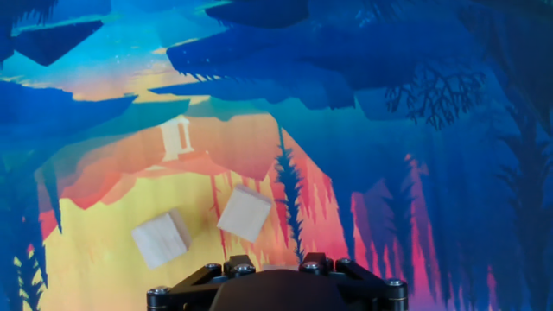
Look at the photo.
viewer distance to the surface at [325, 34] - 30 cm
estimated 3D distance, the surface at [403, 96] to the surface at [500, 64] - 8 cm
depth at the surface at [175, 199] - 30 cm
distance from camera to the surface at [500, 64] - 31 cm
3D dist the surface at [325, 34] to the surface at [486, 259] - 22 cm
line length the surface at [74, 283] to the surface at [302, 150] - 21 cm
